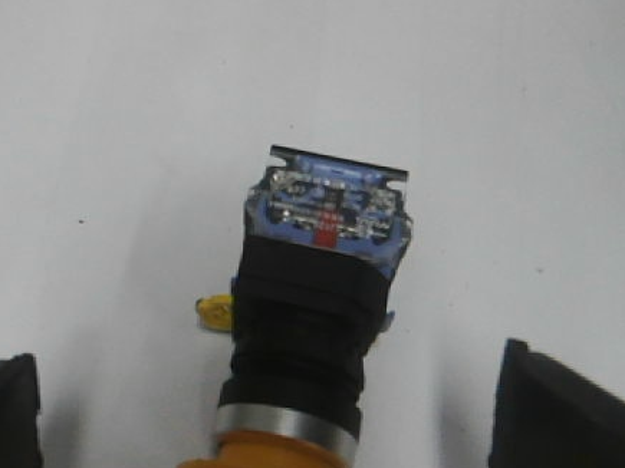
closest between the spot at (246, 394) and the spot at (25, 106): spot at (246, 394)
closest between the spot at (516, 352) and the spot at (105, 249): spot at (516, 352)
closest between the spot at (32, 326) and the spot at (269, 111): spot at (32, 326)
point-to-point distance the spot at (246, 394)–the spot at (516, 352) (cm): 5.2
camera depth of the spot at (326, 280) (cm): 14.6
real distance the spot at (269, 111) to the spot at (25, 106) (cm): 6.7
